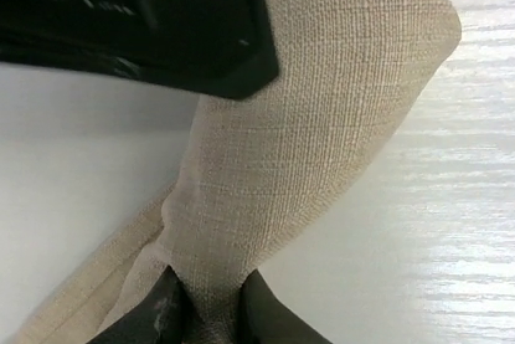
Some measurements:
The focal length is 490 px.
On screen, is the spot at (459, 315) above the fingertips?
no
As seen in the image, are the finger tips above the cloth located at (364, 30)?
no
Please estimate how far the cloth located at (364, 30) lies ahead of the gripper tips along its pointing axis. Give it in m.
~0.017 m
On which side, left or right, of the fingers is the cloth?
right
